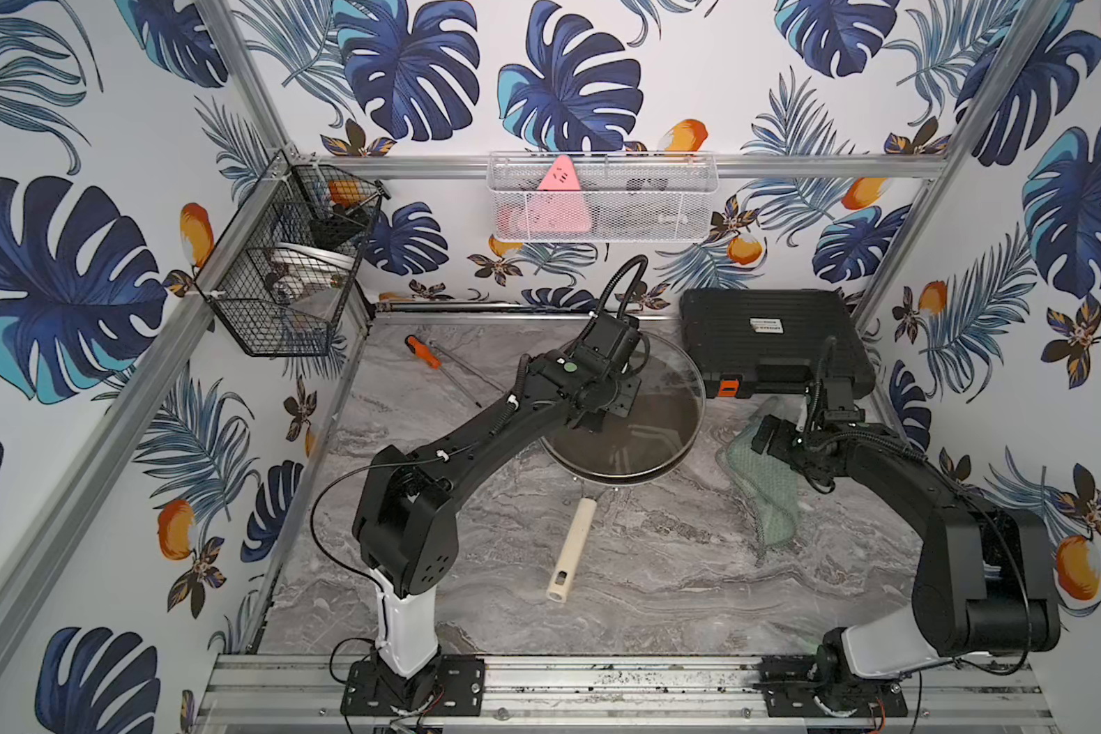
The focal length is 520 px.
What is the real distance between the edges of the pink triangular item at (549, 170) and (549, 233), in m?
0.11
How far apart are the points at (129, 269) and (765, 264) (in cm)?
109.9
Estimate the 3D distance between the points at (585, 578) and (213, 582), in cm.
56.3
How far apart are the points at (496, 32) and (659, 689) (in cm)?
101.7
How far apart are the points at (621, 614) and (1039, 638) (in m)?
0.53
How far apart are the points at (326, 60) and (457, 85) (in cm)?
20.2
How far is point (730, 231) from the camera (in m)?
1.09
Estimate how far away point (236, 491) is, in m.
0.83
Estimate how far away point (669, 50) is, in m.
0.81
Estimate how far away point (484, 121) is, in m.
0.90
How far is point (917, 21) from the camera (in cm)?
78.7
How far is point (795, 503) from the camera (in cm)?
93.9
